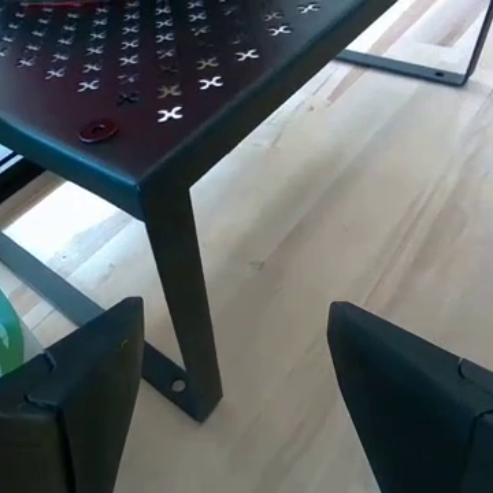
1. How far forward of the tool tip is the thin leg at 415,70, along the tool axis, in centimetres? Return JSON.
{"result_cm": 28.2}
2. Work out how far left or right the thin leg at 415,70 is from the claw. Use centimetres. Return JSON. Count right as positive.
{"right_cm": 16.2}
